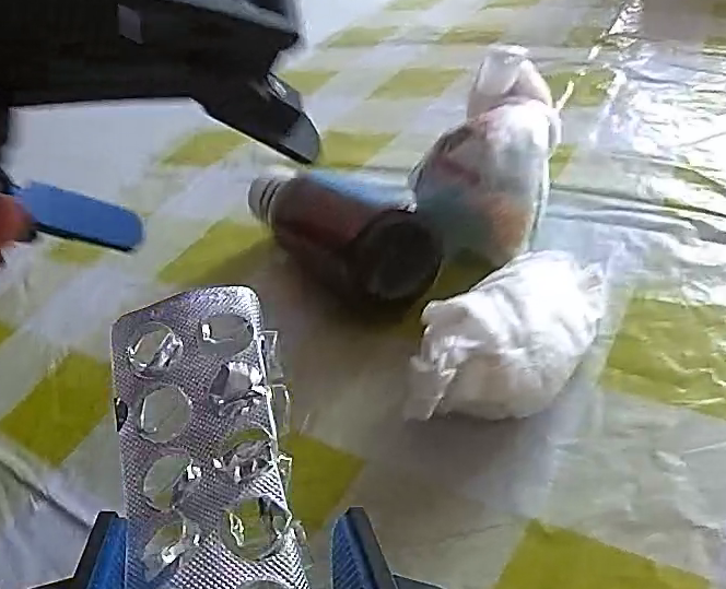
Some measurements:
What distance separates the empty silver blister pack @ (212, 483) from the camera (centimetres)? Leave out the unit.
12.0
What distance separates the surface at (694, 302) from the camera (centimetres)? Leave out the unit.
23.5
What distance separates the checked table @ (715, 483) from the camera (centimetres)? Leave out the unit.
17.3
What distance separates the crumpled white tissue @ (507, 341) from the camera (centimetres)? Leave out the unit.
19.0
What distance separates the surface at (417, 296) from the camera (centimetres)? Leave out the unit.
26.3
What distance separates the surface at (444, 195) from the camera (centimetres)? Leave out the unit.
26.6
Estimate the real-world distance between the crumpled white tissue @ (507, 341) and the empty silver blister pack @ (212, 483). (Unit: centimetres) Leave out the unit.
10.1
